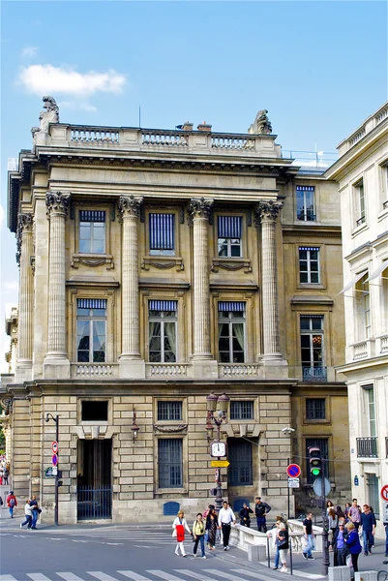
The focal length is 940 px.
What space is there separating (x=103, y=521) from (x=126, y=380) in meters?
7.35

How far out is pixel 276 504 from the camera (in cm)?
5084

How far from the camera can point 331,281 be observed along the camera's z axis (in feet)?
184

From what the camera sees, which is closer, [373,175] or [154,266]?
[373,175]

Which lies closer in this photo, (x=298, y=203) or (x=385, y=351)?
(x=385, y=351)

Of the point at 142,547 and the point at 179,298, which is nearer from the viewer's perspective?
the point at 142,547

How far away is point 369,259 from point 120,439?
17225 mm

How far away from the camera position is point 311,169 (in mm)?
59438

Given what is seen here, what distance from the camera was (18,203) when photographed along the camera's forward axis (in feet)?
198

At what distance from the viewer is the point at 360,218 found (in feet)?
137

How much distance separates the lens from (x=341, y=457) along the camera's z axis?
54.1 m

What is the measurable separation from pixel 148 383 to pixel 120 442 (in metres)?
3.36

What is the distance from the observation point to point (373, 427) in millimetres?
40406

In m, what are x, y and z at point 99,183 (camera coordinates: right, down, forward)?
(-5.18, -5.84, 51.56)

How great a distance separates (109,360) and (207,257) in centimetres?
794

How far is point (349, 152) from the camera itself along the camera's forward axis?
136ft

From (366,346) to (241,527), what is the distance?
31.2 ft

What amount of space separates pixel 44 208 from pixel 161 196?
6.47 m

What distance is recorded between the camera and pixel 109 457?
52.2 m

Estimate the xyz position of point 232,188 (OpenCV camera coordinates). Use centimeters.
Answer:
(218, -576, 5325)

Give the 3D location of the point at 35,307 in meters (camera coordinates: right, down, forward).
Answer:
(-8.65, 0.92, 51.44)
